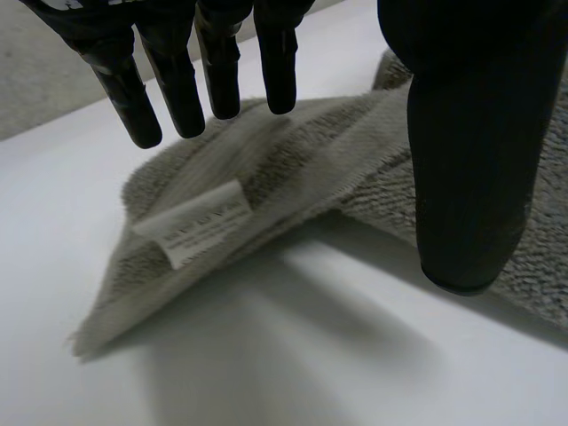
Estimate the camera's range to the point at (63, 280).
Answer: About 250 mm.
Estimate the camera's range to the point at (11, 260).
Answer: About 277 mm.
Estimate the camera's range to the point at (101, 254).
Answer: About 266 mm.
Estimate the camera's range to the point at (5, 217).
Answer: About 335 mm.
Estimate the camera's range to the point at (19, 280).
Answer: About 256 mm.
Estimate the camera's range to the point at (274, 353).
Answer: About 195 mm.
